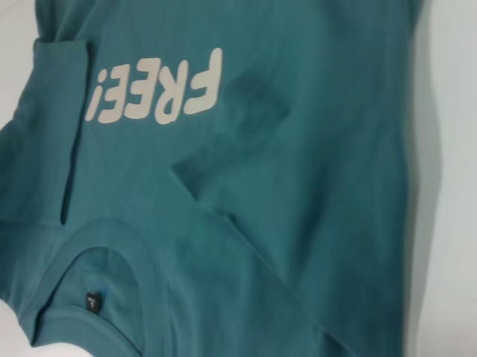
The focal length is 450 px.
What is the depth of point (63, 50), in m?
0.478
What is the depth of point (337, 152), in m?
0.226
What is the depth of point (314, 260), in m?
0.221
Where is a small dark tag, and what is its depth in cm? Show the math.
Pixel: (92, 297)
Endpoints: (92, 294), (92, 312)
Apparent span = 312 - 294 = 18 px
Real span ≈ 1.4 cm
Depth = focal length * real span / apparent span = 450 * 1.4 / 18 = 35.0 cm
